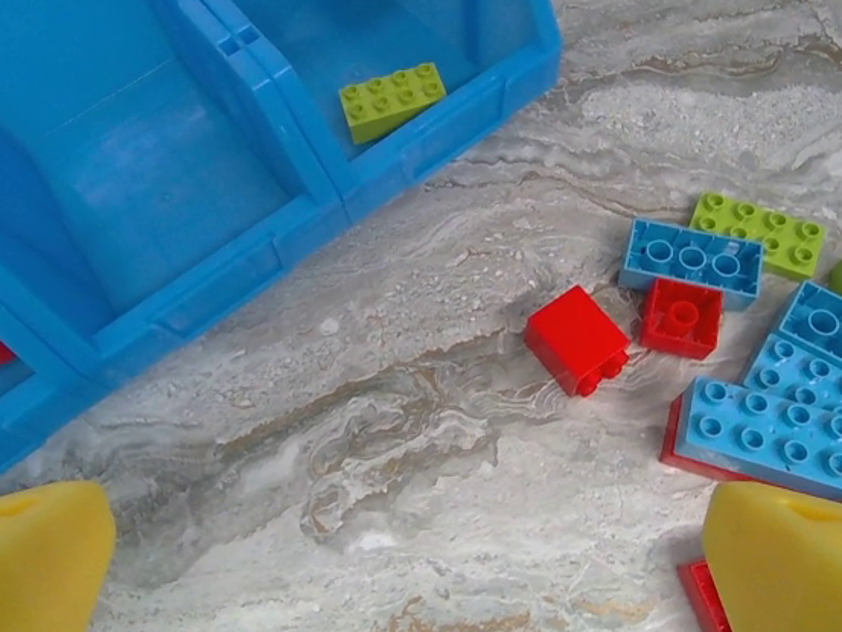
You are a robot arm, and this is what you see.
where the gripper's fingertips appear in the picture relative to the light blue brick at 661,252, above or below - Below
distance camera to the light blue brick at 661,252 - 0.312 metres
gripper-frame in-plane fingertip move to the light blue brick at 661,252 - Right 0.135 metres, then down 0.044 metres
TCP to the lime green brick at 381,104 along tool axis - 0.317 metres
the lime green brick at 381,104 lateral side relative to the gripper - Left
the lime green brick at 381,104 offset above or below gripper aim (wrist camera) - Up 0.017 metres
